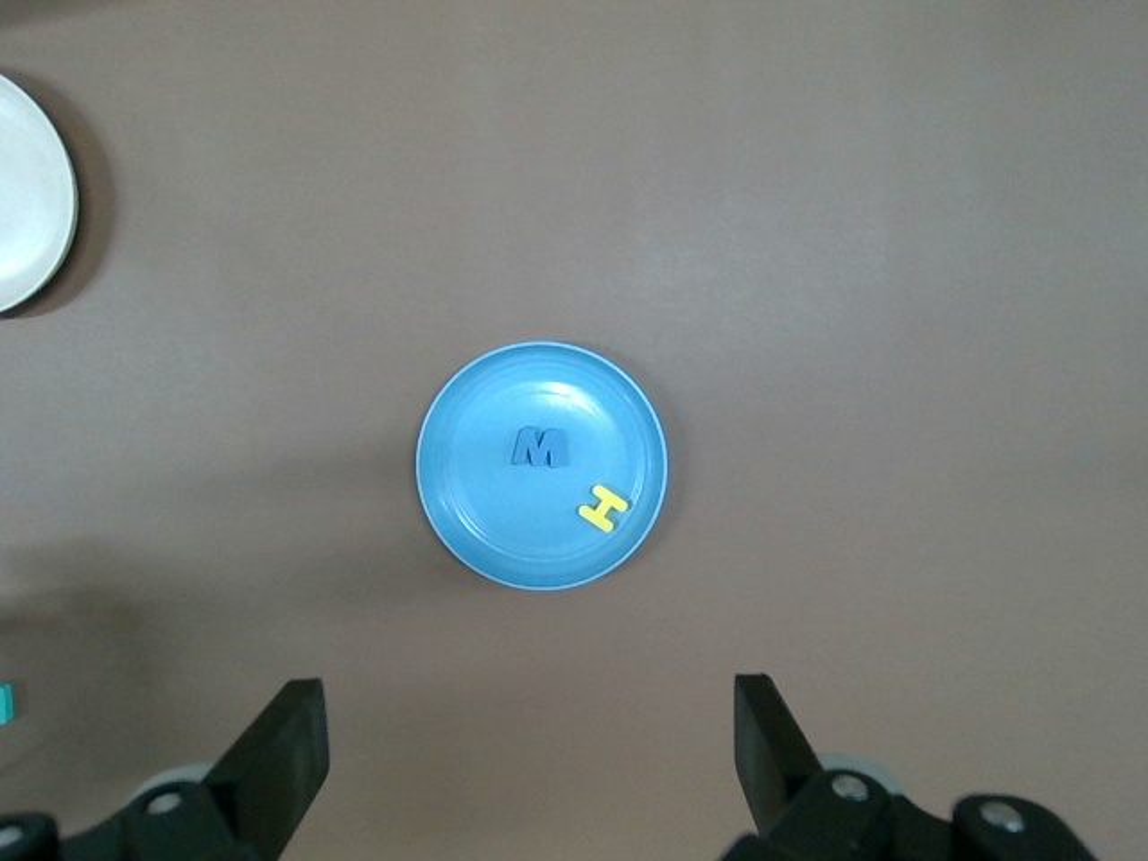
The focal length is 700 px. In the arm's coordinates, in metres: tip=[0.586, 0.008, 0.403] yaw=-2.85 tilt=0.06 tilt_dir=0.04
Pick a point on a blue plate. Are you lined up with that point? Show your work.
Blue plate: pixel (540, 461)
Going straight down, the gripper lands at: (587, 457)
Gap right in the image: about -0.037 m
Gap up in the image: about -0.002 m
Image right, in the arm's axes = (cos(yaw), sin(yaw)) = (cos(-2.85), sin(-2.85)) = (-0.958, -0.287)
Image up, in the arm's axes = (-sin(yaw), cos(yaw)) = (0.287, -0.958)
Move = gap right * image right + gap up * image up = -0.037 * (-0.958, -0.287) + (-0.002) * (0.287, -0.958) = (0.035, 0.013) m
Target = tip + move = (0.586, 0.008) + (0.035, 0.013) = (0.621, 0.021) m
Length of the move = sqrt(0.035^2 + 0.013^2) = 0.037 m
Lined up (within 0.02 m)? 0.037 >= 0.02, so no
